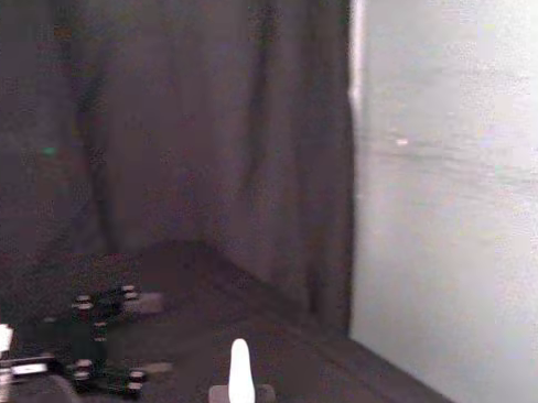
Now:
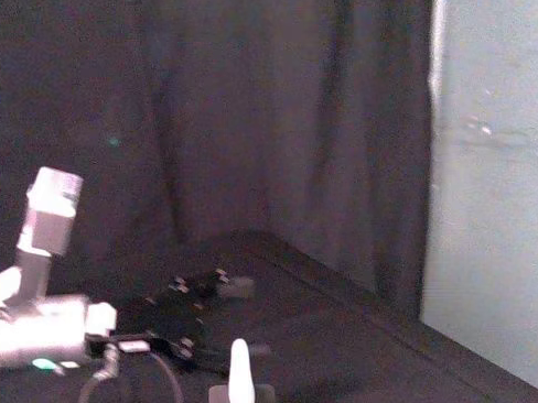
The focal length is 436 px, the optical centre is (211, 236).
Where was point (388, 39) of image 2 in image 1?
[312, 52]
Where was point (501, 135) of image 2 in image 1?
[416, 147]
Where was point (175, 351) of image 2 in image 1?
[71, 374]
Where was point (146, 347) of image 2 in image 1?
[43, 369]
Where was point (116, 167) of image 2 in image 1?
[40, 177]
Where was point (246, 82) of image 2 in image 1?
[174, 91]
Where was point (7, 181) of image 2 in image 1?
out of view
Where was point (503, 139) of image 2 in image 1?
[418, 150]
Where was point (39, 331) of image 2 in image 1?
out of view
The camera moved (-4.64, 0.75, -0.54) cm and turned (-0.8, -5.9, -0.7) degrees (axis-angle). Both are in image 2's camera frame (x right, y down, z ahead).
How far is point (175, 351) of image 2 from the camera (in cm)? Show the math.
In image 1: (71, 374)
Lens distortion: small
Corrected for the turn = (71, 374) rotated by (0.8, 5.9, 0.7) degrees = (118, 362)
Parallax in x = 118 - 175 = -57 px
Pixels from centre = 118 - 211 = -93 px
Depth = (focal length * move right - pixels from centre * move ahead) / parallax = (436 * (-4.64) - (-93) * (-0.54)) / (-57) = (-2023.04 - 50.22) / (-57) = -2073.26 / (-57) = 36.4 cm
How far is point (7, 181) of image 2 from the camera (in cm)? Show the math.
In image 1: out of view, so can't triangulate
Estimated depth ~ 74.5 cm
